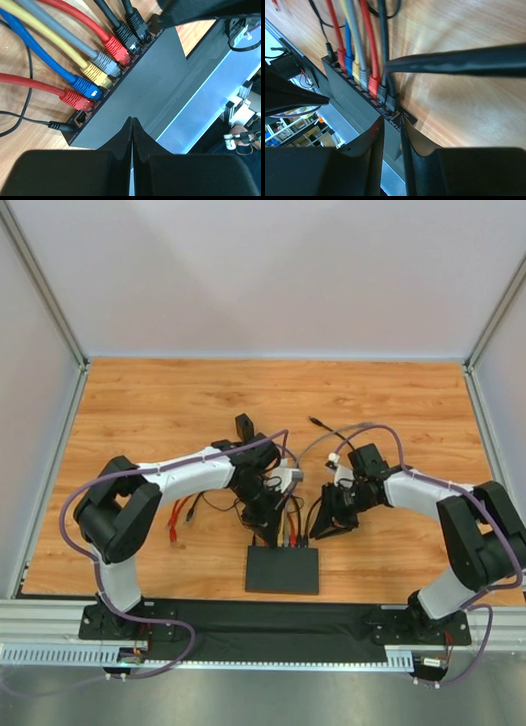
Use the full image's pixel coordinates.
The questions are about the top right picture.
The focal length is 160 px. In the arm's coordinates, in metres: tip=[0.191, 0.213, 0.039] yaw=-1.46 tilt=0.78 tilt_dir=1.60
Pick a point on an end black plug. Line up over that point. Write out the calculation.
End black plug: pixel (392, 102)
Going straight down, the gripper lands at: (412, 102)
Error right in the image ≈ -0.013 m
Error up in the image ≈ 0.002 m
Image right, in the arm's axes = (cos(yaw), sin(yaw)) = (cos(-1.46), sin(-1.46)) = (0.111, -0.994)
Image up, in the arm's axes = (-sin(yaw), cos(yaw)) = (0.994, 0.111)
Move = error right * image right + error up * image up = -0.013 * (0.111, -0.994) + 0.002 * (0.994, 0.111) = (0.001, 0.013) m
Goal = tip + move = (0.191, 0.213) + (0.001, 0.013) = (0.192, 0.226) m
Length of the move = sqrt(0.001^2 + 0.013^2) = 0.013 m
Lined up already (within 0.02 m)? 0.013 < 0.02, so yes
